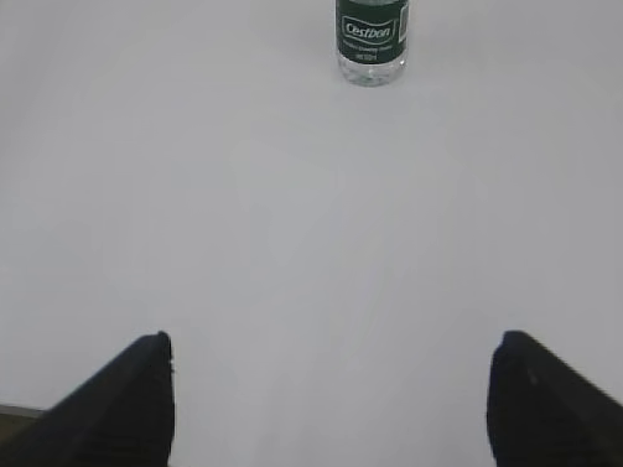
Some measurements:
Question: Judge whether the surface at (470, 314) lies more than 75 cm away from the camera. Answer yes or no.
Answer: no

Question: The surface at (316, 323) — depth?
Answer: Close to 37.8 cm.

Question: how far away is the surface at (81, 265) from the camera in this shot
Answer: The depth is 41.3 cm.

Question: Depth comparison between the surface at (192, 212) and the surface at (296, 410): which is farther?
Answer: The surface at (192, 212), it's more distant.

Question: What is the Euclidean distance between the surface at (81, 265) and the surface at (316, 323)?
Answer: They're about 16.4 cm apart.

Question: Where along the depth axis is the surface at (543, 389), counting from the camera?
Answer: Depth: 9.3 cm.

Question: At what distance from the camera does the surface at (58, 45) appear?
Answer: The surface at (58, 45) sits about 55.9 cm away.

